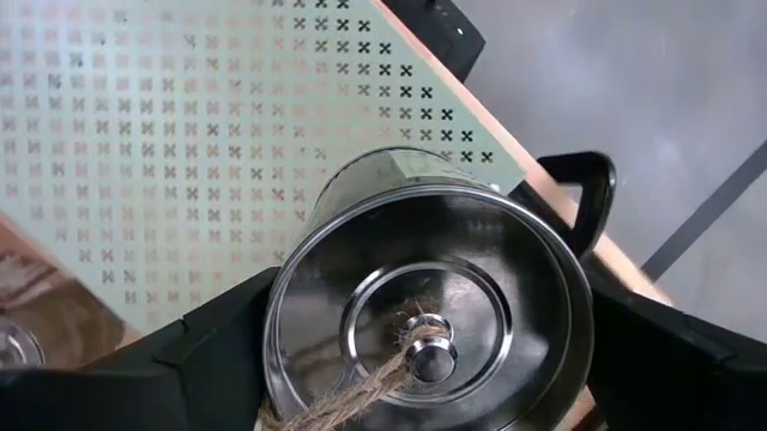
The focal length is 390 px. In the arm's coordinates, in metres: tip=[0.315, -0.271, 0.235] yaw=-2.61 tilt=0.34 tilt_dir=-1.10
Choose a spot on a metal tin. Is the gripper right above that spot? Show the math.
Metal tin: at (433, 323)
Going straight down, the gripper lands at: (433, 283)
Offset right in the image ≈ -0.003 m
Offset up in the image ≈ -0.004 m
Image right, in the arm's axes = (cos(yaw), sin(yaw)) = (cos(-2.61), sin(-2.61)) = (-0.862, -0.507)
Image up, in the arm's axes = (-sin(yaw), cos(yaw)) = (0.507, -0.862)
Move = offset right · image right + offset up · image up = -0.003 · (-0.862, -0.507) + (-0.004) · (0.507, -0.862) = (0.001, 0.005) m
Target = tip + move = (0.315, -0.271) + (0.001, 0.005) = (0.316, -0.266) m
Distance to move = √(0.001² + 0.005²) = 0.005 m
Lined up (within 0.02 m)? 0.005 < 0.02, so yes
